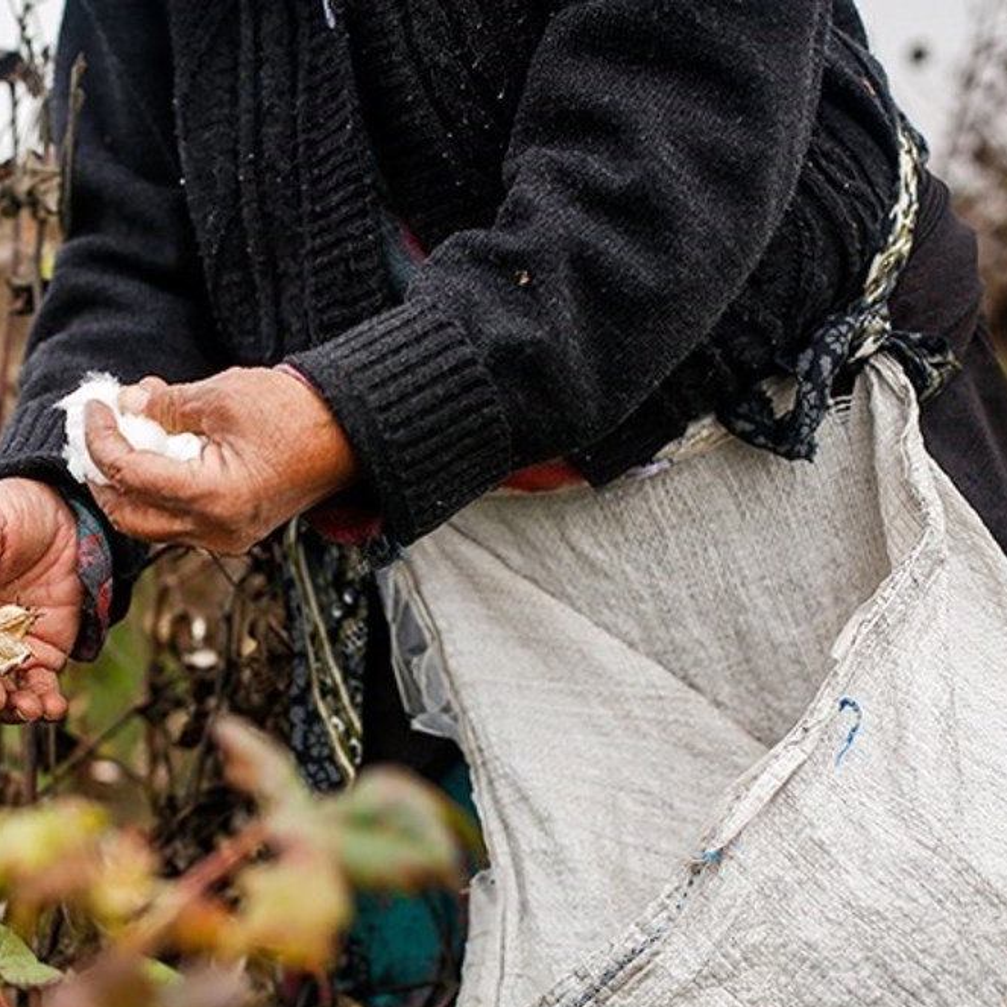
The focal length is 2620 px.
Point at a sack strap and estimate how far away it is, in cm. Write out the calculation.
Position in the image: (851, 337)
Opposite edges: (778, 450), (924, 145)
Size in pixels = √((924 − 778)² + (450 − 145)²) = 338 px
Real size ≈ 17.8 cm
Distance = focal length × real size / size in pixels = 2620 × 17.8 / 338 = 138.0 cm
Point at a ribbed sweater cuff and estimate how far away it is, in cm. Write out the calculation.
Position in the image: (413, 413)
Opposite edges: (365, 321), (460, 508)
Size in pixels = √((460 − 365)² + (508 − 321)²) = 210 px
Real size ≈ 10.0 cm
Distance = focal length × real size / size in pixels = 2620 × 10.0 / 210 = 124.8 cm
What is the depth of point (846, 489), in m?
1.39
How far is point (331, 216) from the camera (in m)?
1.40
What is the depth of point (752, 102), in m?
1.27
